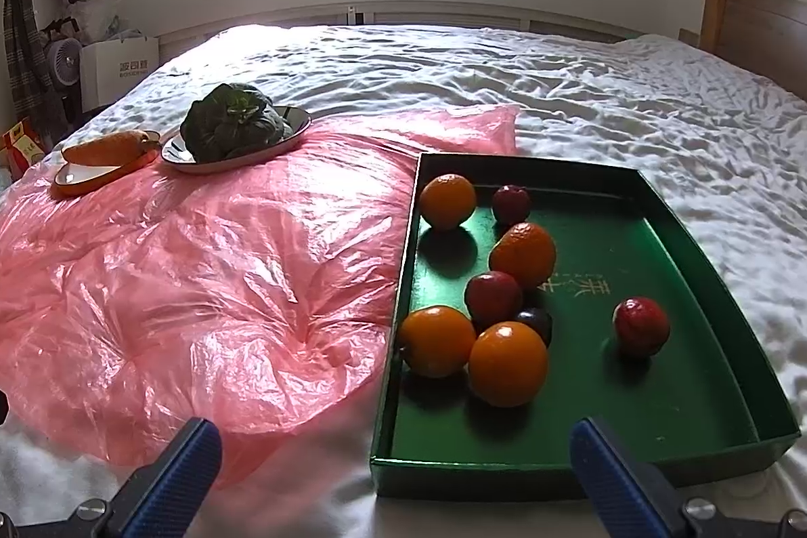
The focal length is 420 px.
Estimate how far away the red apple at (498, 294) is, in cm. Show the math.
True size ≈ 3.2 cm
Endpoints: (466, 306), (520, 287)
Size in the image = √((520 − 466)² + (306 − 287)²) = 57 px
Distance = focal length × true size / size in the image = 420 × 3.2 / 57 = 23.6 cm
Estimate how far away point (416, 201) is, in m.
0.315
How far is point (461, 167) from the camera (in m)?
0.370
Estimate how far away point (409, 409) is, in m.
0.197
